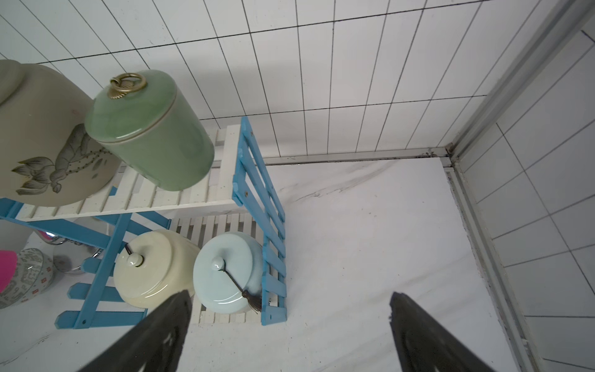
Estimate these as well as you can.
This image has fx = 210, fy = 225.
lateral and vertical TCP move to the smaller green tea canister (millimetres): left by 116, up by 58
the smaller green tea canister depth estimate (millimetres): 162
